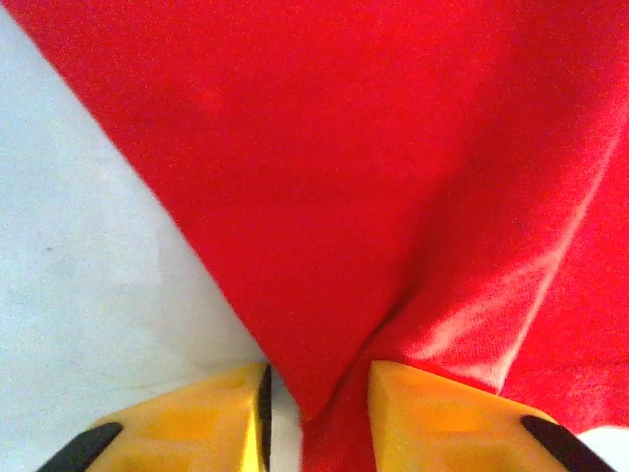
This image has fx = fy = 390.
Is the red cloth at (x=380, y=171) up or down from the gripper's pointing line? Up.
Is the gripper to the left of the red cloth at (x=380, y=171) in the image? Yes.
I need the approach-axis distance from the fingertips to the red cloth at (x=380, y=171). 0.02 meters.
